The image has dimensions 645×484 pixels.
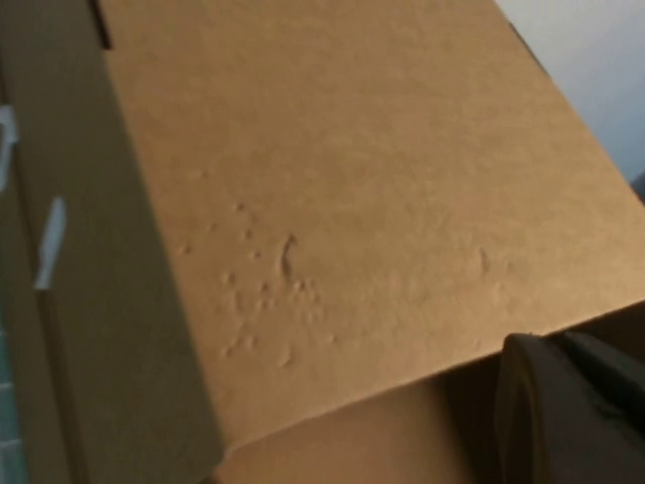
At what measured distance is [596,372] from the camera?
0.100m

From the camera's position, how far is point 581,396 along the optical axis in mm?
92

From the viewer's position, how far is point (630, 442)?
81 millimetres

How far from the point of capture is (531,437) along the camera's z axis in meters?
0.094

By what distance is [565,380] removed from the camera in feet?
0.316

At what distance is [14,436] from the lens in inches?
15.38

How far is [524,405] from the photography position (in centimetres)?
9.9

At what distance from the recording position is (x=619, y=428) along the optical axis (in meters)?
0.085

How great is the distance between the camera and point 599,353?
4.17 inches
